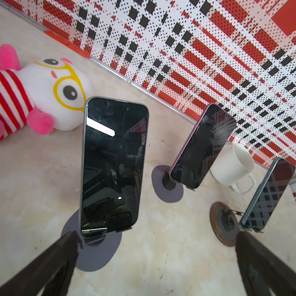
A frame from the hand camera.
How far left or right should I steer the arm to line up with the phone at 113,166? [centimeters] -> 4.6 cm to the left.
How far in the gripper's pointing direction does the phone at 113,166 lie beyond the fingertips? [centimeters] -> The phone at 113,166: 9.7 cm.
